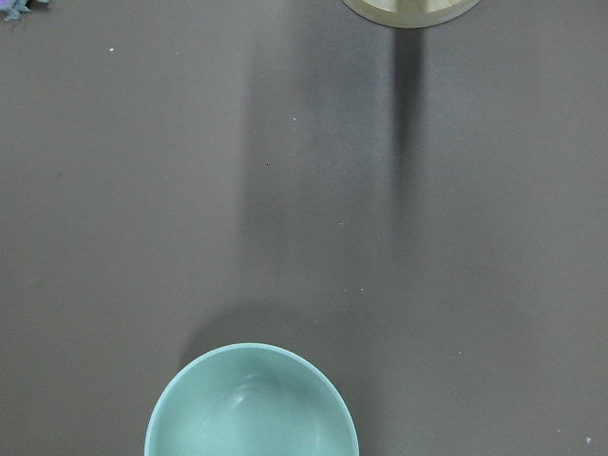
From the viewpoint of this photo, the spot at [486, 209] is 33.6 centimetres away.
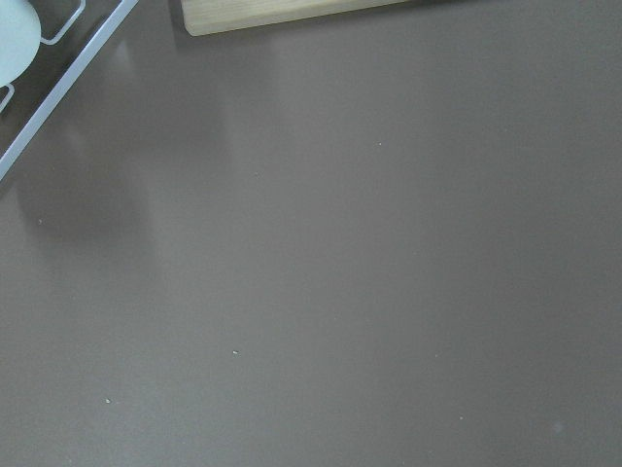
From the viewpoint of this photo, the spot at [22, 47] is 26.8 centimetres away.
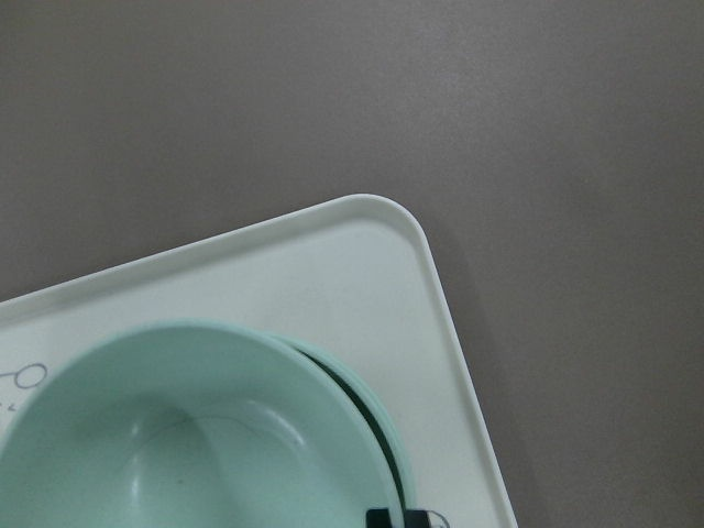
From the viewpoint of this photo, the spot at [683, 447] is 23.4 centimetres away.
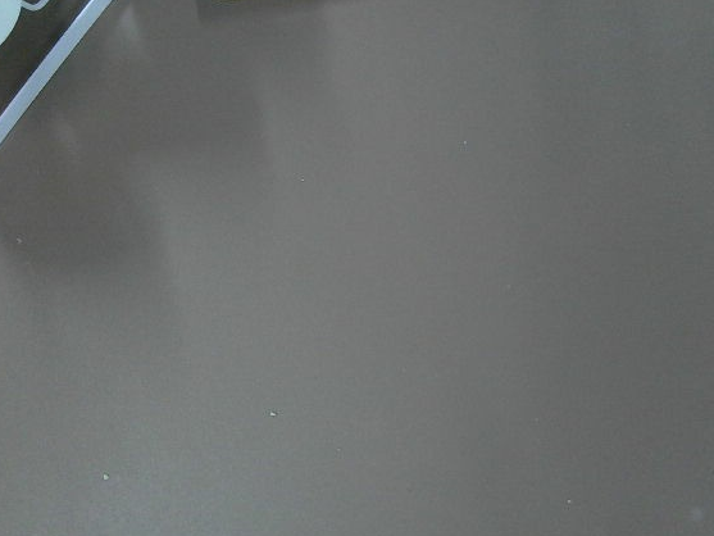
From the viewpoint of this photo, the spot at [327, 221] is 35.9 centimetres away.
